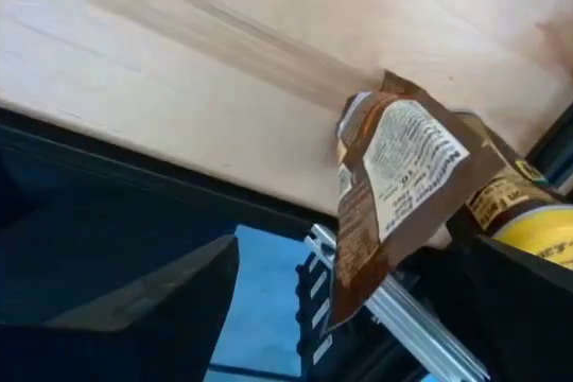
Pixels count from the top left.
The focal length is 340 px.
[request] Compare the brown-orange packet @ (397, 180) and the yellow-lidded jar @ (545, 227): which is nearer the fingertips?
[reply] the brown-orange packet
